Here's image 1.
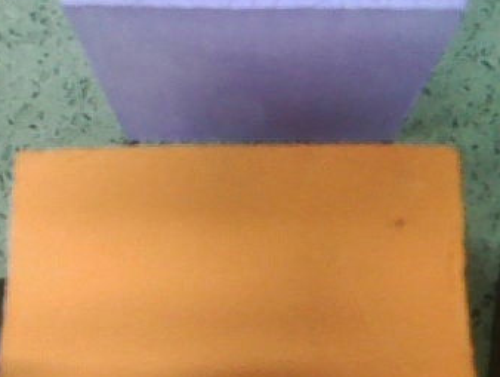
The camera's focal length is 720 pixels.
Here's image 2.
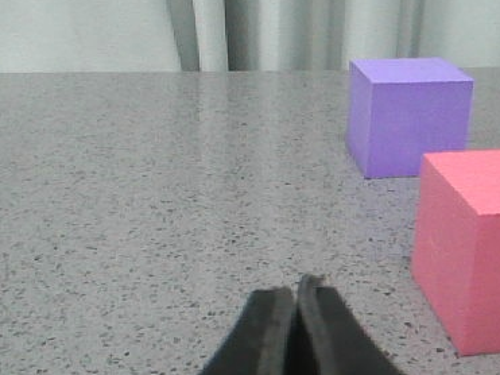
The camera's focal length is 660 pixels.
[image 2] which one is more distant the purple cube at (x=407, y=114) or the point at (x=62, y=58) the point at (x=62, y=58)
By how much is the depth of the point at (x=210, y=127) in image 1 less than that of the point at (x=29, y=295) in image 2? 13.4 centimetres
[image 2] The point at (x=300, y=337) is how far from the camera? 10.8 centimetres
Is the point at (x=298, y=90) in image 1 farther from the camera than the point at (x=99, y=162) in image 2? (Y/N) N
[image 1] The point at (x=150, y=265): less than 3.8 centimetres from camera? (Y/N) N
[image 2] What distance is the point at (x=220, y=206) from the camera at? 36.2 centimetres
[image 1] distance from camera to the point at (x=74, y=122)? 16.3 centimetres
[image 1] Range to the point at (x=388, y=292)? 9.2 centimetres
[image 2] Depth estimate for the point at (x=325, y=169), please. 41.0 centimetres
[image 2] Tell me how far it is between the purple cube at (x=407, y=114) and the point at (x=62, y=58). 37.5 centimetres
